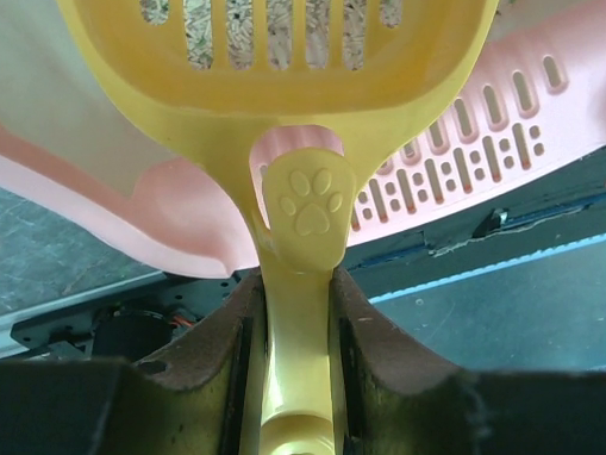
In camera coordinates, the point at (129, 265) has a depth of 36cm.
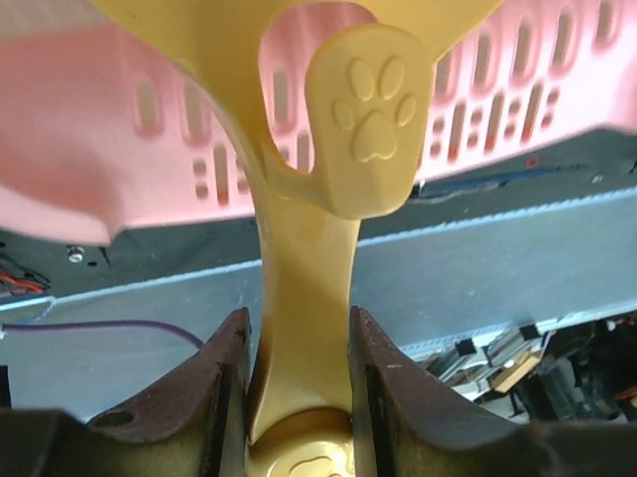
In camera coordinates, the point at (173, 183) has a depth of 15cm.
